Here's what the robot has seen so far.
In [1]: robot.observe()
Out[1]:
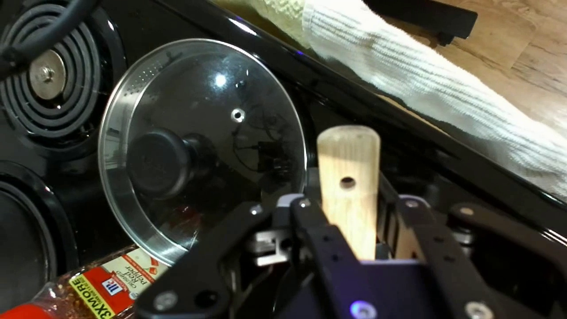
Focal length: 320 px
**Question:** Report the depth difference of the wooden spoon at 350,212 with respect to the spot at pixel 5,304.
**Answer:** -223 millimetres

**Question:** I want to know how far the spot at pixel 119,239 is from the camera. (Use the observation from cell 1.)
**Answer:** 363 millimetres

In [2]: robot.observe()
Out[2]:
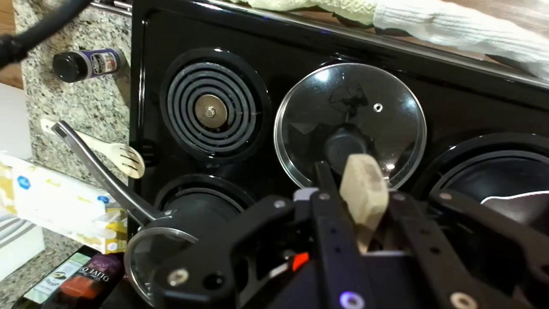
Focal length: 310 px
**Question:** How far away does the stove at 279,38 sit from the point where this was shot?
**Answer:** 433 millimetres

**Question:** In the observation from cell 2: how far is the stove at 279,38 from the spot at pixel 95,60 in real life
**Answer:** 294 millimetres

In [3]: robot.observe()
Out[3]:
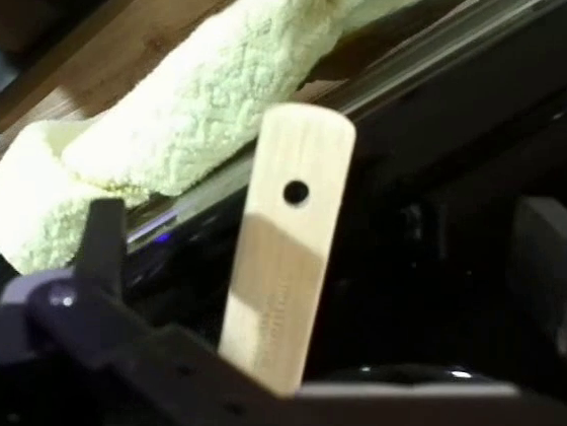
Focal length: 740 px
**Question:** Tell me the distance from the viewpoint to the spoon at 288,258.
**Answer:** 168 millimetres

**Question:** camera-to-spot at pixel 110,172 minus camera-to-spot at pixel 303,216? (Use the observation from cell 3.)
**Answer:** 111 millimetres

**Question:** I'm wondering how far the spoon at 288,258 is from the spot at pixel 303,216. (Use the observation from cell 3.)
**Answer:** 10 millimetres

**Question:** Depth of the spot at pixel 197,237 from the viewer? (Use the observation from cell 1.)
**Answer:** 312 millimetres

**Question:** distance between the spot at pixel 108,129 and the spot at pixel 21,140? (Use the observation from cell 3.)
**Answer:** 52 millimetres

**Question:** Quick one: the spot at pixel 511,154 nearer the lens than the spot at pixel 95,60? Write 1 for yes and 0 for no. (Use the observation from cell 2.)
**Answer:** 1

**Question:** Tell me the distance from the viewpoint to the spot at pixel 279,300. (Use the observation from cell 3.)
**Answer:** 169 millimetres

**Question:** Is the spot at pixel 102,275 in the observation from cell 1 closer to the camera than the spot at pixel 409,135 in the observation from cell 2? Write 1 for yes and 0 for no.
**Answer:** 1

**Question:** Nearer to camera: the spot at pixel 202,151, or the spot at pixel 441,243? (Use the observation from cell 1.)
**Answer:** the spot at pixel 441,243

